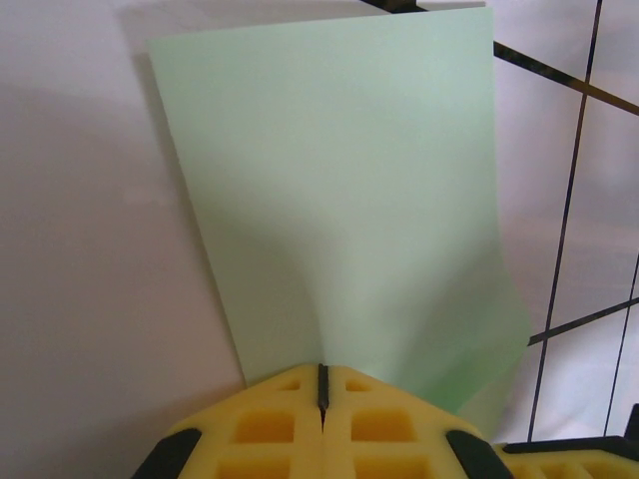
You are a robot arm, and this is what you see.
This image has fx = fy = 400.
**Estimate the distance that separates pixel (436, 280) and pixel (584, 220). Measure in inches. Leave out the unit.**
3.9

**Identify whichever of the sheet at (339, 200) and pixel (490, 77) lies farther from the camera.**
pixel (490, 77)

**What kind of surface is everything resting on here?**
It is a smooth, whitish surface with dark lines crossing it on the right side.

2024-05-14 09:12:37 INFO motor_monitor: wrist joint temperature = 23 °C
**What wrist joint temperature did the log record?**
23 °C

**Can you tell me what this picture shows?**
A pale green piece of what looks like paper lies on a whitish surface with dark lines, with yellow gripper fingers at the bottom of the view.

